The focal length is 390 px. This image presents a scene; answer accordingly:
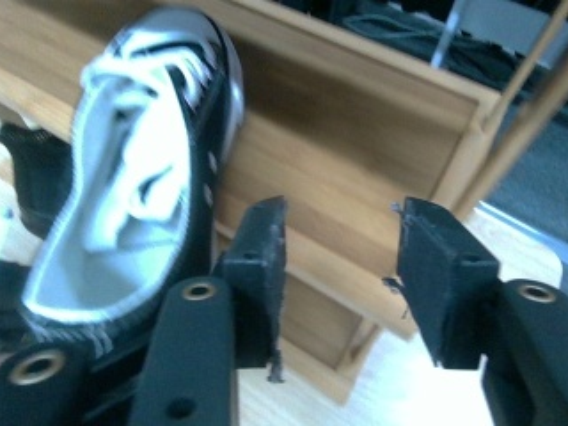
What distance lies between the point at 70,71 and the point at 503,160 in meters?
0.30

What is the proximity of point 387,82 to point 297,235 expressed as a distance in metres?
0.17

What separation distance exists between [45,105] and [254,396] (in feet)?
0.91

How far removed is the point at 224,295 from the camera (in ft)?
0.22

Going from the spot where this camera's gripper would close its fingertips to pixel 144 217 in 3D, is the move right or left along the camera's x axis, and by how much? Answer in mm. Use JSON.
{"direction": "left", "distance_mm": 78}

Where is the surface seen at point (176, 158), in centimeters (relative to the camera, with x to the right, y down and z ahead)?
(-4.9, -2.5, 18.1)

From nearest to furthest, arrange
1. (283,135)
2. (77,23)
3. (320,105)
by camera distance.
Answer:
(283,135) → (320,105) → (77,23)

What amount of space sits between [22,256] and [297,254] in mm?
341

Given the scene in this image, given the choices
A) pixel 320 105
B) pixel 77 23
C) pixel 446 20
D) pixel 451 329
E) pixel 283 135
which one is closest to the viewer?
pixel 451 329

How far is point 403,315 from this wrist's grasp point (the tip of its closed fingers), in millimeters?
98

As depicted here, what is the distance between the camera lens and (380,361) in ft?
1.18

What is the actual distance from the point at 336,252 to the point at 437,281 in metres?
0.13

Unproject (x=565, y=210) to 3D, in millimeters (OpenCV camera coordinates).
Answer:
(958, -9, 1254)

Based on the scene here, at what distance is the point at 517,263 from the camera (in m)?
0.43

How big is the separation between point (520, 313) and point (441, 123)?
0.25 metres

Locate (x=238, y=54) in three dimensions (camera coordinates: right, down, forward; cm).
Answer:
(-3.7, -13.2, 32.1)

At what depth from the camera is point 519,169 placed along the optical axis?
135.4 centimetres

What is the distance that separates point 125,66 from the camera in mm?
197

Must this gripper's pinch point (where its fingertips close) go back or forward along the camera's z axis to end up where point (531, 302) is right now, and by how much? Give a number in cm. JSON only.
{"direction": "back", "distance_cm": 4.8}

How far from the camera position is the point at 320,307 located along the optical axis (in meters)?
0.38

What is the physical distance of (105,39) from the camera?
319 millimetres

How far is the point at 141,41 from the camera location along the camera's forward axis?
8.49 inches

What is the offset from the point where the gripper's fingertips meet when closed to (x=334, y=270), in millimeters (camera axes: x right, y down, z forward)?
(12, 24, 89)

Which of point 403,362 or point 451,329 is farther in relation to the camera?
point 403,362

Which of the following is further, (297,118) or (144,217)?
(297,118)

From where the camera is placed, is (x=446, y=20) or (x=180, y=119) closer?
(x=180, y=119)

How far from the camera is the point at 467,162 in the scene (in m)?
0.25
